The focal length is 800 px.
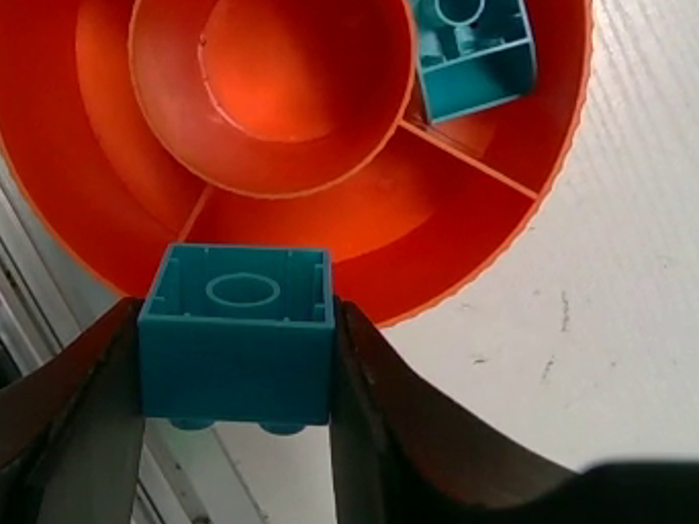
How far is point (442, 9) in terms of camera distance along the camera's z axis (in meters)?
0.215

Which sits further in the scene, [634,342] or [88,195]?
[634,342]

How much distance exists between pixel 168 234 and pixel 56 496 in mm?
175

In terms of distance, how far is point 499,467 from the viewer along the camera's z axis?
76 mm

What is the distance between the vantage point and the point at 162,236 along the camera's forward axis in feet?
0.797

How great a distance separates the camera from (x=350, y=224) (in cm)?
26.2

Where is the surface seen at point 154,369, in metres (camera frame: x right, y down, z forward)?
(-0.033, 0.018, 0.132)

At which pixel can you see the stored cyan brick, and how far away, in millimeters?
(454,3), 215 millimeters

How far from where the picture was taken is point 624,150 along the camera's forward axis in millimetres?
294

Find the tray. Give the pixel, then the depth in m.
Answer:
(60,164), 0.216 m

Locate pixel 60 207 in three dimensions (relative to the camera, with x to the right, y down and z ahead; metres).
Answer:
(-0.077, -0.014, 0.205)

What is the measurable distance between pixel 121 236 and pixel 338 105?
8.2 cm

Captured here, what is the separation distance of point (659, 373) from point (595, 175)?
0.081 m

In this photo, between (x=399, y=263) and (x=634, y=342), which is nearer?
(x=399, y=263)

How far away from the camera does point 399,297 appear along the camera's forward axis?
8.58 inches

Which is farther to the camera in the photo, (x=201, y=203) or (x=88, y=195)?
(x=88, y=195)

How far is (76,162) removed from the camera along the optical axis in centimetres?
22.7

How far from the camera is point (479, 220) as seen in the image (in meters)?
0.223

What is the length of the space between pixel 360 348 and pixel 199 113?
12.9cm
